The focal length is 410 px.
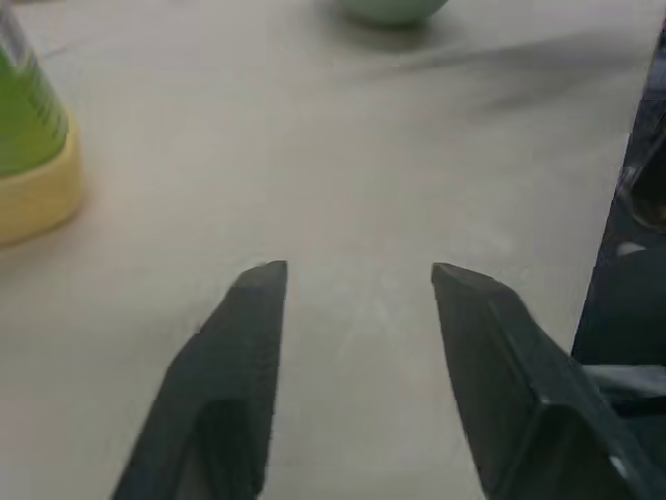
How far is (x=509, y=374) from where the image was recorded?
0.062 m

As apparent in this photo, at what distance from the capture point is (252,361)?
65 millimetres

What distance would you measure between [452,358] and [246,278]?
0.046 metres

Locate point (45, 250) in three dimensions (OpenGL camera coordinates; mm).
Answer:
(-122, 0, -172)

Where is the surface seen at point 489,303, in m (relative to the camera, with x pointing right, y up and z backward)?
(0.027, -0.009, -0.071)

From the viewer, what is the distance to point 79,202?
185 millimetres

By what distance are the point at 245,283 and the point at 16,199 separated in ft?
0.436

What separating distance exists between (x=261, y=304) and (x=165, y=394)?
0.071 ft

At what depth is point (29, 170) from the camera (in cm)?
15.4

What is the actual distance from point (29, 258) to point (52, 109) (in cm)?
6.2

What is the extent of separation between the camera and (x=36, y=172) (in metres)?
0.157

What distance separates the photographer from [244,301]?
0.248 feet

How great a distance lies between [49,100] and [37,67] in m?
0.012

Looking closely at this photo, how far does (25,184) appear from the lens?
0.156 metres

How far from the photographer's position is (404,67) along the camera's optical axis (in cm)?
27.5

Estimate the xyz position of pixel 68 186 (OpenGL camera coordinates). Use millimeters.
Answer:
(-111, 27, -171)

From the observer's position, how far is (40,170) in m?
0.157
